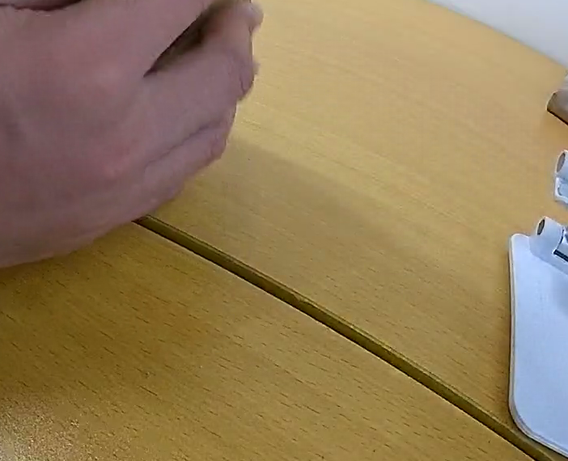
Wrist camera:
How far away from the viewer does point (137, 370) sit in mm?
Around 129 mm.
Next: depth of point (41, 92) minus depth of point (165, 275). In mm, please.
Around -67 mm.
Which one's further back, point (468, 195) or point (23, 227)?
Point (468, 195).
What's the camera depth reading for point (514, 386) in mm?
Around 146 mm.
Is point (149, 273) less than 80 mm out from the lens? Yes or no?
No.
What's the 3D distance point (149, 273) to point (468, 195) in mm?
Around 165 mm.
